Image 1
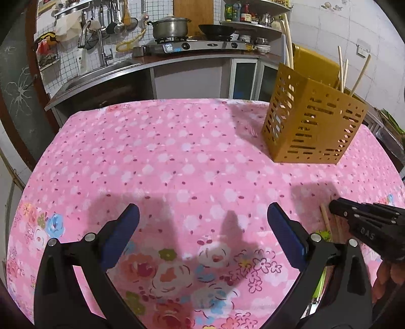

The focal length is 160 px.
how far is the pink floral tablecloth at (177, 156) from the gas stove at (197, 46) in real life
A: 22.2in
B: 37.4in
B: 37.4in
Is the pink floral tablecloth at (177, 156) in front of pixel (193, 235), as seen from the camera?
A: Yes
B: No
B: No
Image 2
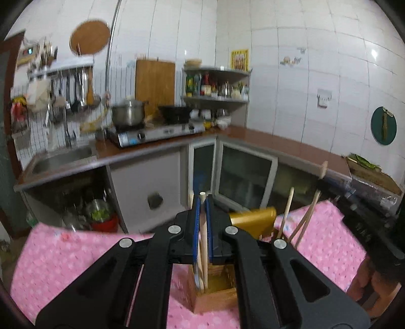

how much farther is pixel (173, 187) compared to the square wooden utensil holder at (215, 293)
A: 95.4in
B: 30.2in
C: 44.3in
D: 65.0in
C: 44.3in
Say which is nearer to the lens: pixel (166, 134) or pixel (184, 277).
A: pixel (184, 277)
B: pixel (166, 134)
A: pixel (184, 277)
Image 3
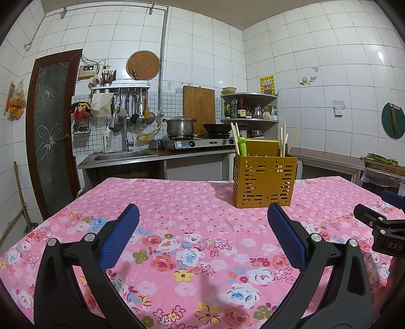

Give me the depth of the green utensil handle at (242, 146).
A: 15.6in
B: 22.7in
A: 15.6in
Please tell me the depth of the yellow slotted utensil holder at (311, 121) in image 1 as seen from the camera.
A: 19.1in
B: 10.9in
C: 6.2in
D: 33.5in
C: 6.2in
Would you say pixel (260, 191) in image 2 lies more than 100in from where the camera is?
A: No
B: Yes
A: No
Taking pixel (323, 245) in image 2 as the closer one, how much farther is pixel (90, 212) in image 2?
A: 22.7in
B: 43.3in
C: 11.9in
A: 22.7in
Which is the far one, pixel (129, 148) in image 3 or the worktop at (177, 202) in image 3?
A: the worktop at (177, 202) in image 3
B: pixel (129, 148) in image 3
B: pixel (129, 148) in image 3
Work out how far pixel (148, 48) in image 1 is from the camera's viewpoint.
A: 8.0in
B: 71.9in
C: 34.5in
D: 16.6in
C: 34.5in
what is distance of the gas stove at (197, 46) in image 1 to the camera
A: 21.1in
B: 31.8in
B: 31.8in
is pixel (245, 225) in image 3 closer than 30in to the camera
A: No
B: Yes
B: Yes
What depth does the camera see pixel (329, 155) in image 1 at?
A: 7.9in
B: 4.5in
A: 7.9in
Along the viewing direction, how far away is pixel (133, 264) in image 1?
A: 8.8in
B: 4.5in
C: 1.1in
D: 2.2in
B: 4.5in
